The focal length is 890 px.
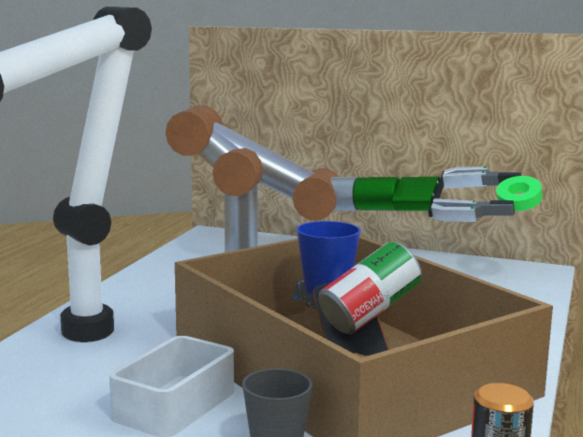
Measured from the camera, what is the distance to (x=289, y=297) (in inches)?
53.20

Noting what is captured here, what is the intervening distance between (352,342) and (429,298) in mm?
188

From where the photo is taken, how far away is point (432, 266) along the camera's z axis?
123.1 cm

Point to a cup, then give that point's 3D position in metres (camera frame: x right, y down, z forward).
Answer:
(327, 251), at (0.047, 0.043, 1.180)

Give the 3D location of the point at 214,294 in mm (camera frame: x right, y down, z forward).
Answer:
(-99, 98, 1147)

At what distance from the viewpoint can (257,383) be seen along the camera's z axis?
975mm

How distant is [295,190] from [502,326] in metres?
0.526

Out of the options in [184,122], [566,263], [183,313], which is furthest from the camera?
[566,263]

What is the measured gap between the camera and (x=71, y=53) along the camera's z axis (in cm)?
109.2

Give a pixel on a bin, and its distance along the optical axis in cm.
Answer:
(164, 373), 111.6 cm

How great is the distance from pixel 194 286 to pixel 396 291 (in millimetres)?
274

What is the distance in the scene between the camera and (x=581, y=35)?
1519 millimetres

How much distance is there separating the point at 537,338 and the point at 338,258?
0.889ft

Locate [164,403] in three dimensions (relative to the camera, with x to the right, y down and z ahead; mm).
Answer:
(-142, 207, 988)

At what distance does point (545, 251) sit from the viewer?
1.629 metres

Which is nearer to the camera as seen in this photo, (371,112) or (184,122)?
(184,122)

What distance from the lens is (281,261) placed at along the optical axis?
132.7cm

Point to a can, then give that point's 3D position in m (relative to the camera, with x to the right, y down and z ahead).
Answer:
[370, 287], at (0.096, 0.084, 1.088)

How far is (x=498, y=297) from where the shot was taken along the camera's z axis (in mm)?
1142

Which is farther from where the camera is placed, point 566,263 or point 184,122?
point 566,263
